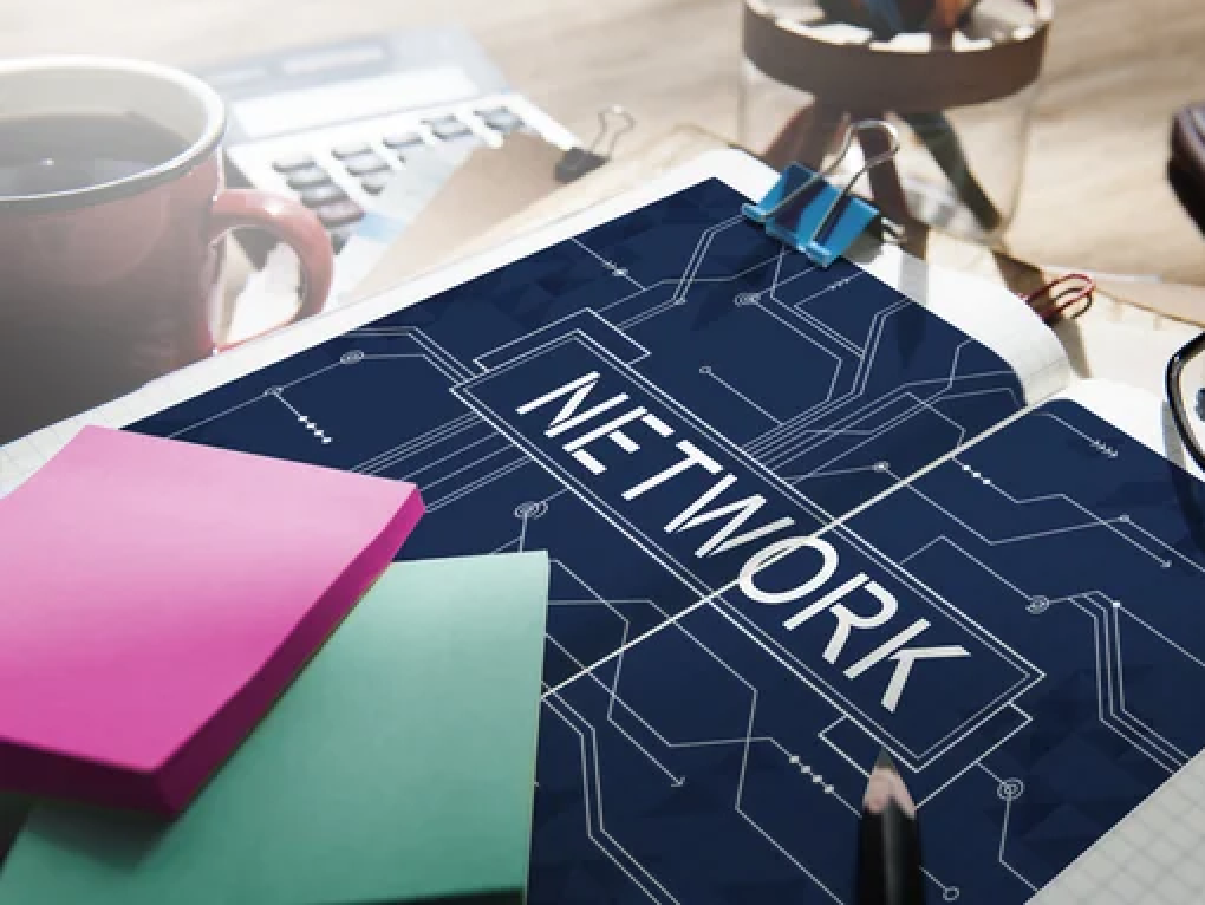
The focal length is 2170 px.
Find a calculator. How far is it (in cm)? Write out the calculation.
Pixel: (362, 116)
Opposite edges: (230, 140), (518, 93)
Apparent size = √((518 − 230)² + (140 − 93)²) = 292 px
True size ≈ 10.5 cm
Depth = focal length × true size / apparent size = 2170 × 10.5 / 292 = 78.0 cm
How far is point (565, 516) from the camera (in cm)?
56.1
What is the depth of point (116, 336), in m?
0.614
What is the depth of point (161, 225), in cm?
60.3
